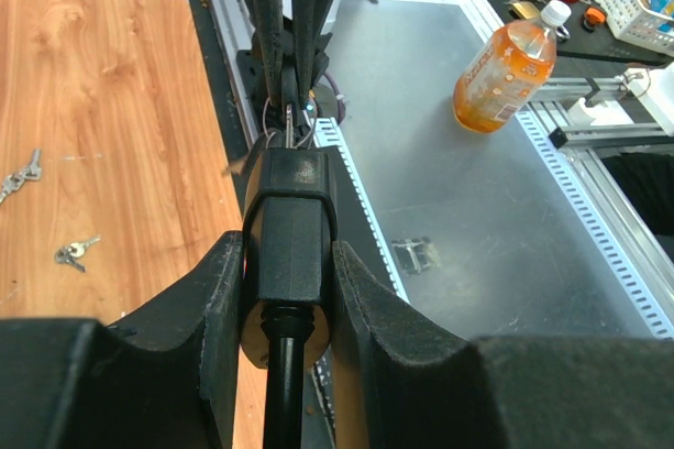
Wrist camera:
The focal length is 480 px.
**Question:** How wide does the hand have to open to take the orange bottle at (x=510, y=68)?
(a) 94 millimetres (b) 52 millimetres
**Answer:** a

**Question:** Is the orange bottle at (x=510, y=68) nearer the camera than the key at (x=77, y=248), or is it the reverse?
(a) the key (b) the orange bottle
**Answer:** a

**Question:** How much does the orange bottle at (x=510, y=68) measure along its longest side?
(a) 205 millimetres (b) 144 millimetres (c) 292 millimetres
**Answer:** a

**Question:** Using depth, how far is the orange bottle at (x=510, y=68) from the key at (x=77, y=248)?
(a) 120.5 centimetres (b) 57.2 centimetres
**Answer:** b

